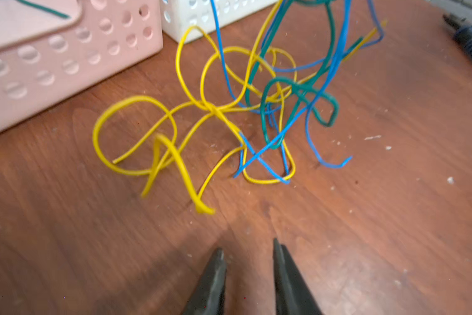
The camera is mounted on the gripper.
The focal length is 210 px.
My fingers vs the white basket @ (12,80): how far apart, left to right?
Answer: Left: 0.128 m
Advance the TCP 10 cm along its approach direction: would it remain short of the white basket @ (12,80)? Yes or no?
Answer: No
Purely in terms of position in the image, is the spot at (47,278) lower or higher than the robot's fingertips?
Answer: Lower
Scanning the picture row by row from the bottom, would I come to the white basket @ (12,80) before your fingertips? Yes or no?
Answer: No
